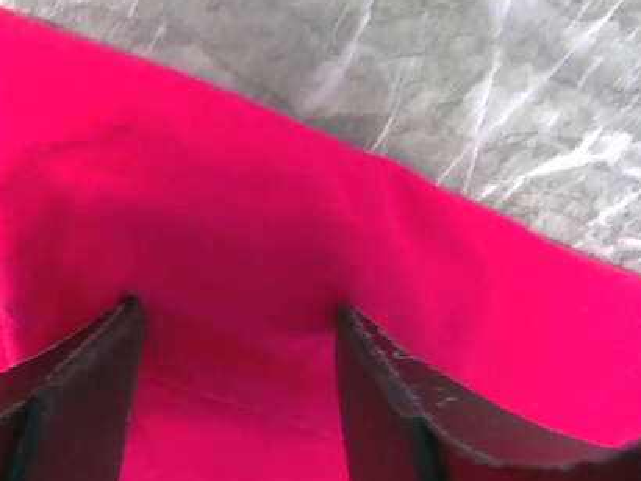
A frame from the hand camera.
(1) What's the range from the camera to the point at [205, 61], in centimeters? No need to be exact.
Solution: 13 centimetres
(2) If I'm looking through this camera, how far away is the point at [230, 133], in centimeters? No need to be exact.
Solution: 13 centimetres
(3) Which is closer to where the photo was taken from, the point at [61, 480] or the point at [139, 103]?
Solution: The point at [61, 480]
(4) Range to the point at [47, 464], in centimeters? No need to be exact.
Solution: 8 centimetres
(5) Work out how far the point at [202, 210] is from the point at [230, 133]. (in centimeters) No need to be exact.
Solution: 2 centimetres
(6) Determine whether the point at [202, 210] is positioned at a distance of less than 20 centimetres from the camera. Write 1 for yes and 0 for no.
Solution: 1
